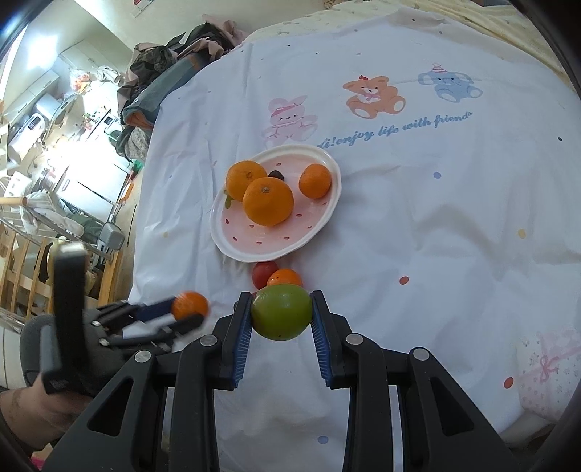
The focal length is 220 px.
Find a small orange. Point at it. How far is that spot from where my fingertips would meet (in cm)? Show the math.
Where the fingertips would meet: at (283, 302), depth ~ 12.9 cm
Small orange: at (269, 200), depth ~ 26.0 cm
Forward = object depth - fingertip depth = 26.0 - 12.9 = 13.1 cm
Right of the fingertips ~ -1.5 cm
Down from the fingertips ~ -8.4 cm
Total distance = sqrt(forward**2 + right**2 + down**2) = sqrt(13.1**2 + (-1.5)**2 + (-8.4)**2) = 15.6 cm
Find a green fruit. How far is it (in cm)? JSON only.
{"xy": [281, 310], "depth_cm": 10.0}
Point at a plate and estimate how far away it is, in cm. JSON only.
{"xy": [247, 241], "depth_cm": 30.1}
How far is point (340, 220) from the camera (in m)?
0.251
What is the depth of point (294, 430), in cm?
15.3
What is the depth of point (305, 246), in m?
0.258
